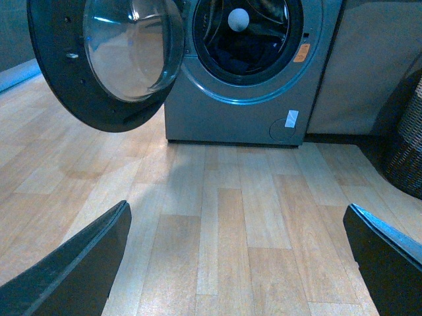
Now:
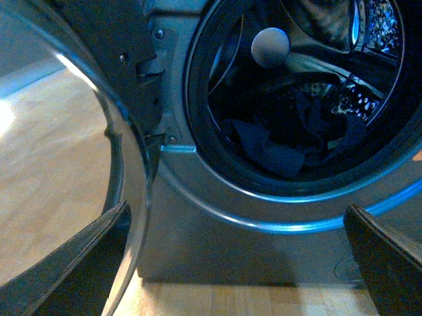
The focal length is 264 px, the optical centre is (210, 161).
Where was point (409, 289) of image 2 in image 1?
on the gripper
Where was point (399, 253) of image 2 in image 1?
on the gripper
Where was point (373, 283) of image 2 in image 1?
on the gripper
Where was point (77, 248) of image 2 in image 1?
on the gripper
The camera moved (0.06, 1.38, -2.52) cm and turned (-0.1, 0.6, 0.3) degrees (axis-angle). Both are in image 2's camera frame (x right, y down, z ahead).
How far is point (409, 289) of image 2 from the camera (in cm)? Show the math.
In image 1: it moves with the camera, so can't triangulate
Depth: about 7.0 cm
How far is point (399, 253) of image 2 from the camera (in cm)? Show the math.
In image 1: it moves with the camera, so can't triangulate
Depth: about 7.2 cm
